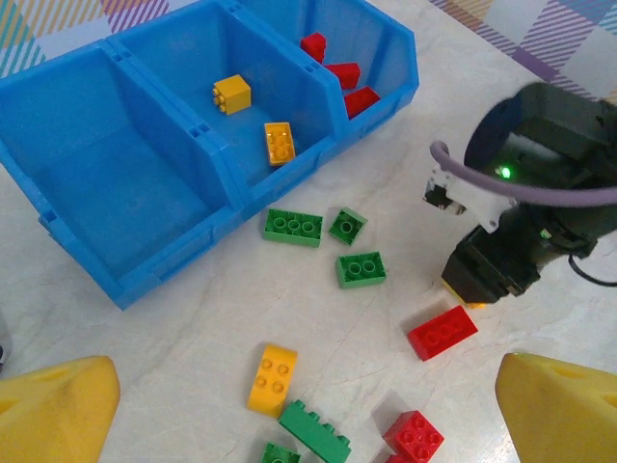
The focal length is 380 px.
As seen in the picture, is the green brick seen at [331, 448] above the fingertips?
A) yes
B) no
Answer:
B) no
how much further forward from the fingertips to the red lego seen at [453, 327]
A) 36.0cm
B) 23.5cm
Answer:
B) 23.5cm
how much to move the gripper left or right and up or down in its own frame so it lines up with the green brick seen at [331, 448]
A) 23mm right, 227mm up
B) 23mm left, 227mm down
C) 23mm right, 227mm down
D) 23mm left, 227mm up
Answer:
C) 23mm right, 227mm down
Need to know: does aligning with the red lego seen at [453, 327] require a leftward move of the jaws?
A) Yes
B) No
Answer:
B) No
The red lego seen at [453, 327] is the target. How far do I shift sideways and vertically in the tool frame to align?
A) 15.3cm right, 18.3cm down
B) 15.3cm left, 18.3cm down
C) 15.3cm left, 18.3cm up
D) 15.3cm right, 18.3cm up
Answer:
A) 15.3cm right, 18.3cm down
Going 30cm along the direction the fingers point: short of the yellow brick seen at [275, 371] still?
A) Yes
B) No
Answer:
B) No
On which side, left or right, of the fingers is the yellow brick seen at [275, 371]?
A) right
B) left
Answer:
B) left
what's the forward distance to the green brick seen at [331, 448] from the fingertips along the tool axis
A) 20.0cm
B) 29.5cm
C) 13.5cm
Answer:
C) 13.5cm
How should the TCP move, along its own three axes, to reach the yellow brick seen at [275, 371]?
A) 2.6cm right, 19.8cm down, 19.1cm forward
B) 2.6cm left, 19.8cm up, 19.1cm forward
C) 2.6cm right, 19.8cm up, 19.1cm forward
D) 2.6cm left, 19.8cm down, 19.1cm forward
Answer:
D) 2.6cm left, 19.8cm down, 19.1cm forward
